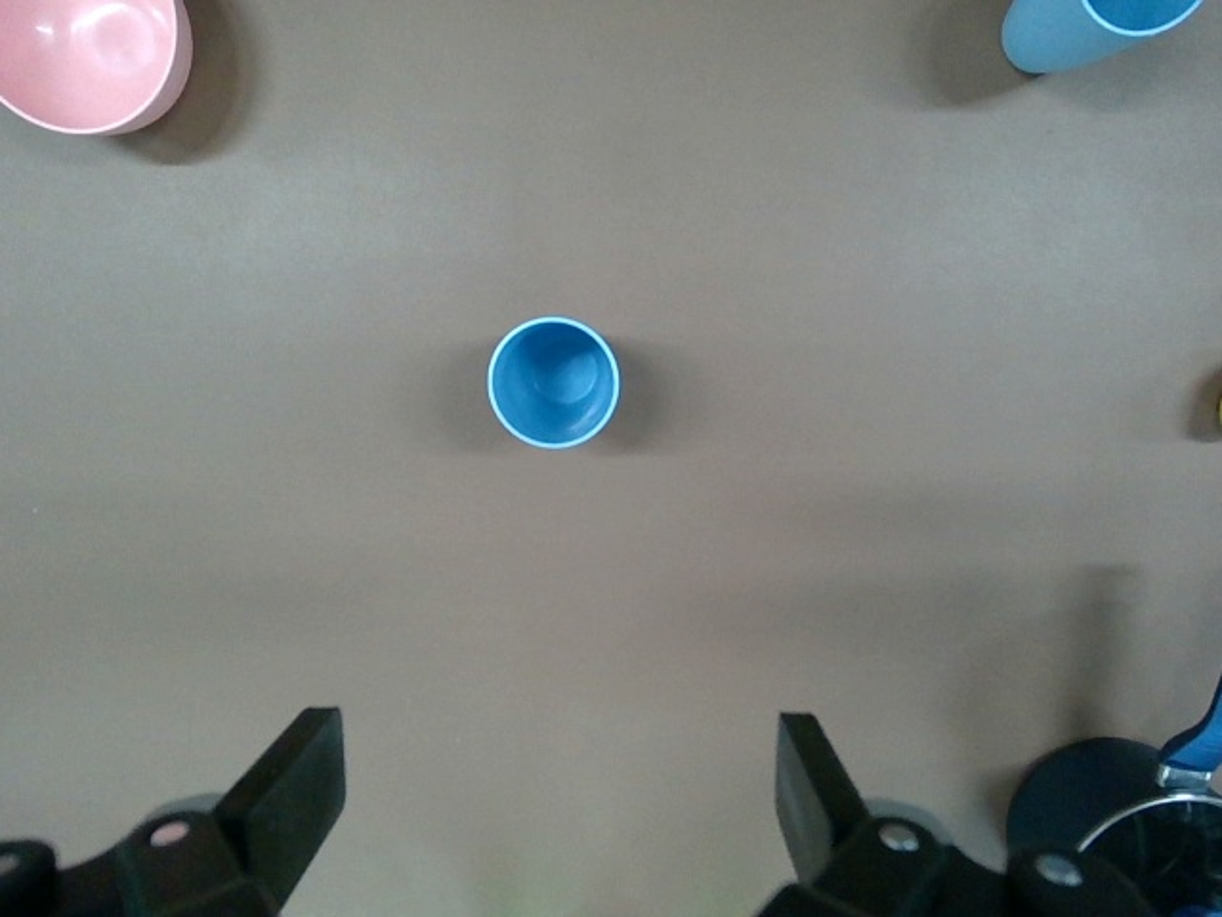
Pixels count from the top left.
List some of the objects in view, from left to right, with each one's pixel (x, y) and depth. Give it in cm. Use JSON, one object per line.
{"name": "pink bowl", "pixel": [67, 65], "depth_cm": 49.3}
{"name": "blue cup", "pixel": [552, 383], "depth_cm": 54.6}
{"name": "pot with blue handle", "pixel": [1156, 814], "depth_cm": 57.4}

